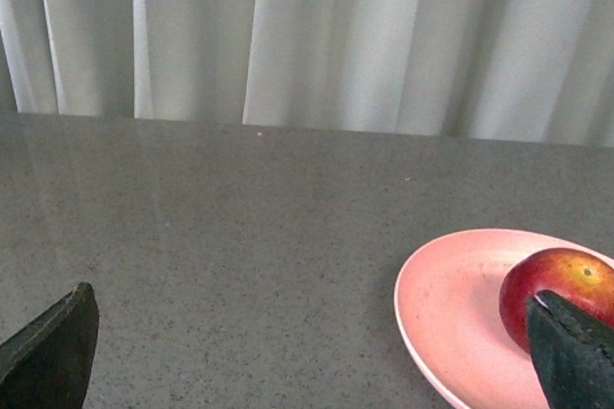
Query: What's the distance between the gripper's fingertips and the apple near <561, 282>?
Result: ~332 mm
